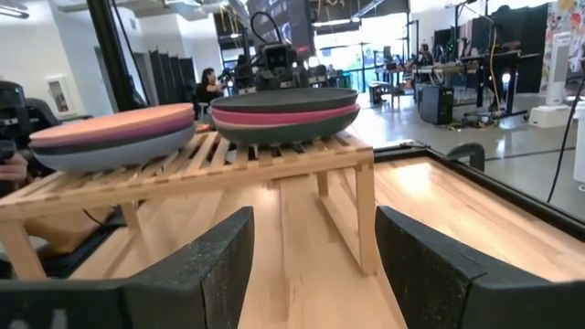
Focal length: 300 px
| the point at 505,71 distance to camera | 4.37 m |
| nearest to cam (the point at 366,174|the point at 385,101) | The point at 366,174 |
| depth at the point at 229,185 | 0.31 m |
| camera depth of the point at 169,115 | 0.36 m |
| camera range to the point at 128,273 | 0.44 m |
| direct distance the point at 128,273–the point at 169,115 | 0.25 m |
| the point at 505,71 → the point at 493,154 length | 2.03 m |
